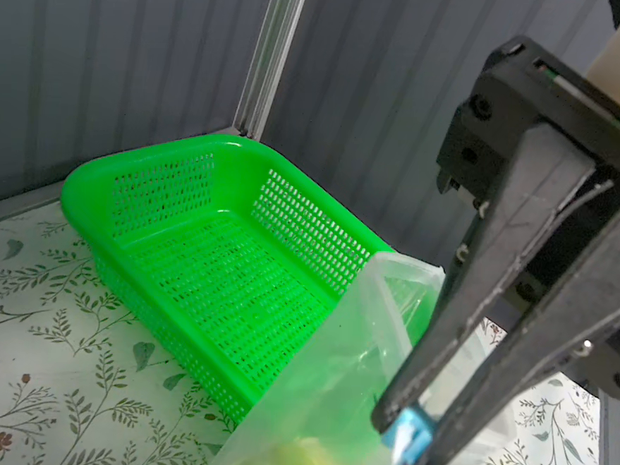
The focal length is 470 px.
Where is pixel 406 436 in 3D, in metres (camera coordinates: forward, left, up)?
(0.097, -0.021, -0.039)

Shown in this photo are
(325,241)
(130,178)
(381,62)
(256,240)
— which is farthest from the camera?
(381,62)

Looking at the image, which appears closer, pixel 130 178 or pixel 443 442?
pixel 443 442

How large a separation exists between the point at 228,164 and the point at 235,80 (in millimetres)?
226

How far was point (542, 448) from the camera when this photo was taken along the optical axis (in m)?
0.559

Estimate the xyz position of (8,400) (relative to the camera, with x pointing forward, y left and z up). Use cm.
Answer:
(43.0, 23.2, -12.4)

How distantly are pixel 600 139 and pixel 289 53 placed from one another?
0.738m

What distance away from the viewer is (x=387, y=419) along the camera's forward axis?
10.1 cm

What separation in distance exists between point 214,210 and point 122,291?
0.190 meters

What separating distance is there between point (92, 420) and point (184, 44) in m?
0.447

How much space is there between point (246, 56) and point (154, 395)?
1.704 feet

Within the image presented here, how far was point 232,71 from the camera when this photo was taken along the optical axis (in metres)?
0.786

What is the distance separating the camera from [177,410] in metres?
0.462

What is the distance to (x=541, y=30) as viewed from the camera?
0.582 metres

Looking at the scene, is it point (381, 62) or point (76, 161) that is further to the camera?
point (381, 62)

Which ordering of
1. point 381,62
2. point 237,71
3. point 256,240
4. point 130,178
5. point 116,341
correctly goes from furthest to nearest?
point 237,71, point 381,62, point 256,240, point 130,178, point 116,341

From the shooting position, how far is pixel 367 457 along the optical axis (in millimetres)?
133

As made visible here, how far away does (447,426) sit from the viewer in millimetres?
97

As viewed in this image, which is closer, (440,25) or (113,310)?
(113,310)

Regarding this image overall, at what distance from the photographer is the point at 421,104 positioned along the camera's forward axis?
70.6cm

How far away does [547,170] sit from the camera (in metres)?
0.110

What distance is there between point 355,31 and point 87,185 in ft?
1.437

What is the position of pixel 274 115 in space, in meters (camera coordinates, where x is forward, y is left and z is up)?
(0.861, 0.056, 0.194)
